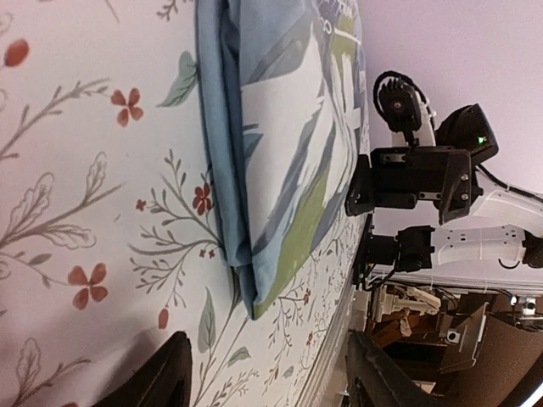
Input: Out of the spot at [319, 320] and the spot at [260, 193], which one is the farther away?
Output: The spot at [319, 320].
Input: Please determine whether the spot at [394, 136] is closer to the camera than the spot at [232, 127]. (Y/N)
Output: N.
Input: Is the spot at [143, 274] nearer to the point the photo was taken from than the spot at [427, 140]? (Y/N)
Output: Y.
Input: Please tell me the depth of the spot at [107, 237] as seen from the camera.
Output: ~7.6 cm.
Input: So how far is the spot at [107, 237] from the spot at [319, 320]?
Output: ~28.8 cm.
Input: Roughly how far is the spot at [143, 274] from the spot at [260, 193] in the actual scene?
Output: ~5.4 cm.
